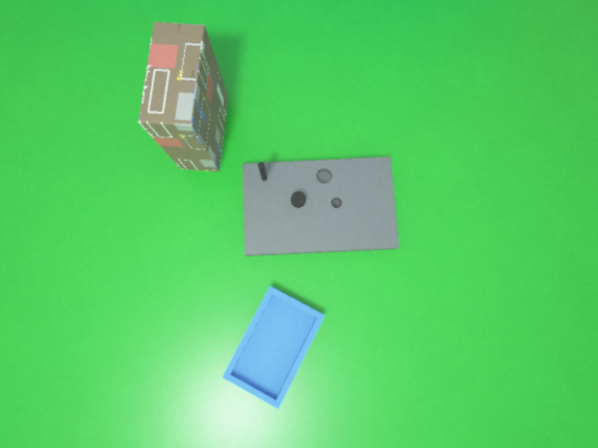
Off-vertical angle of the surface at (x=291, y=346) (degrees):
90°
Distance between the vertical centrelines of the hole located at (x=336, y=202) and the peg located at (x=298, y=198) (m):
0.03 m
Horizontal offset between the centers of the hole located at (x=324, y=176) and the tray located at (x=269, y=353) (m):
0.16 m
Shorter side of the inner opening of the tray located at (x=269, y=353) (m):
0.04 m
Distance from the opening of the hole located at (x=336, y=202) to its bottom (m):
0.01 m
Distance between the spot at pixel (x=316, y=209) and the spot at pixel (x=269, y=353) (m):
0.13 m
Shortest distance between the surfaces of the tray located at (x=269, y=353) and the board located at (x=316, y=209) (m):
0.03 m
